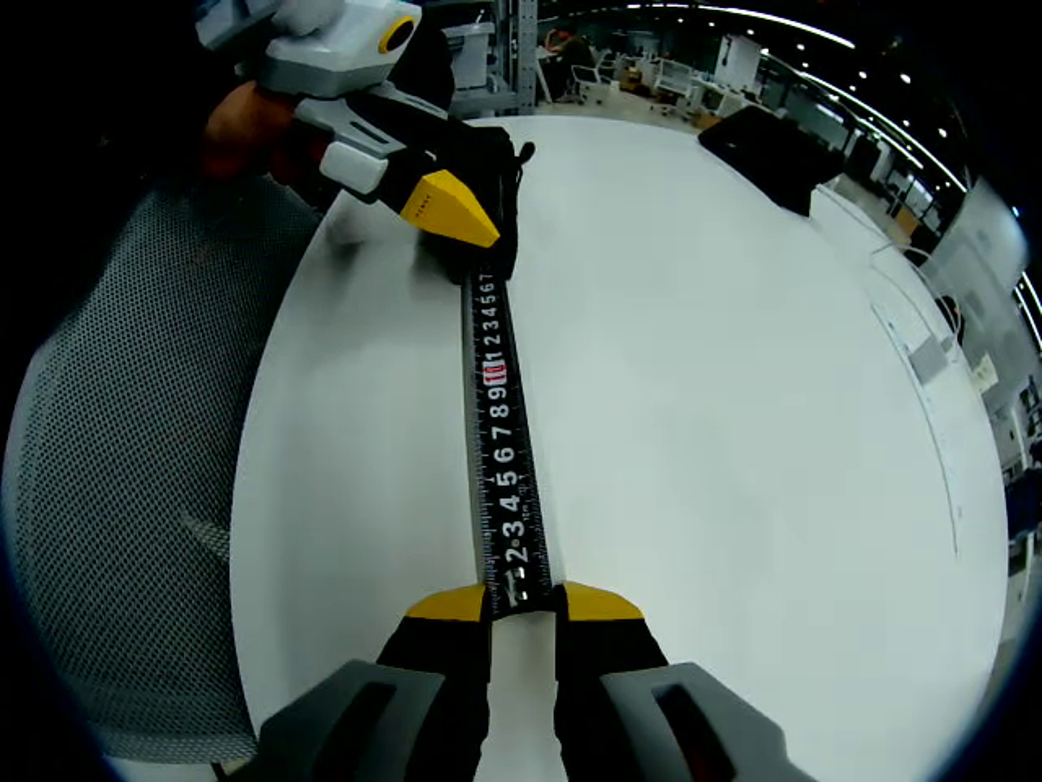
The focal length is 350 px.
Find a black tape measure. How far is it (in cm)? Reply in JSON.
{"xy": [505, 487], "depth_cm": 12.1}
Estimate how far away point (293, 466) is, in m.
0.15
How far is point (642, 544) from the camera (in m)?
0.13
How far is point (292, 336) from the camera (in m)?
0.19
